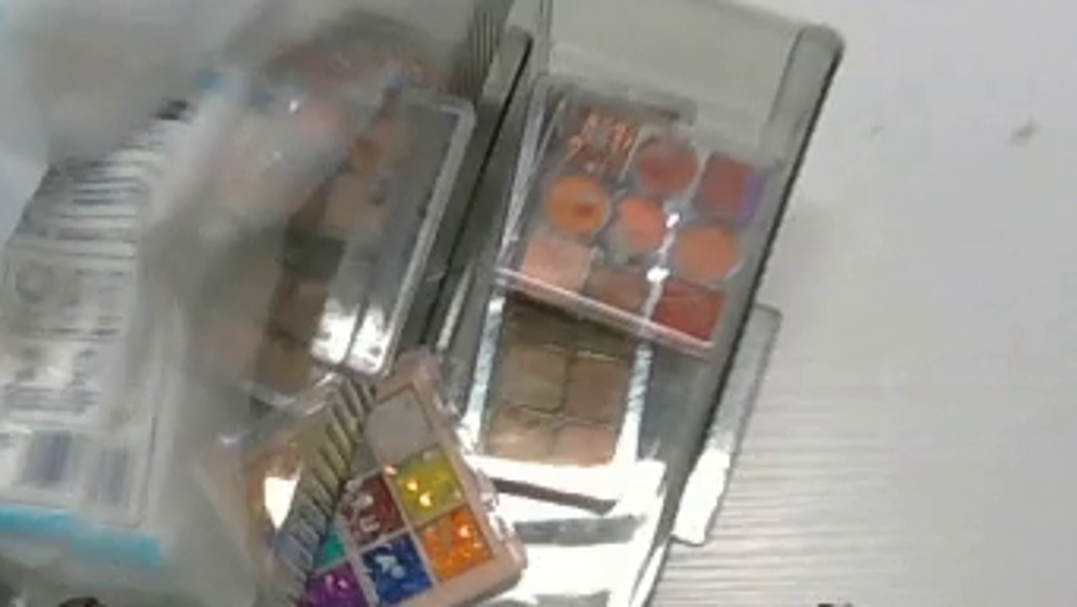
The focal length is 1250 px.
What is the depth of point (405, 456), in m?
0.347
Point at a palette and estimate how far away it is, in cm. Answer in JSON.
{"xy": [636, 229], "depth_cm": 36.4}
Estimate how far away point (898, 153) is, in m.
0.453
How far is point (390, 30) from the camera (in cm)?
31.3
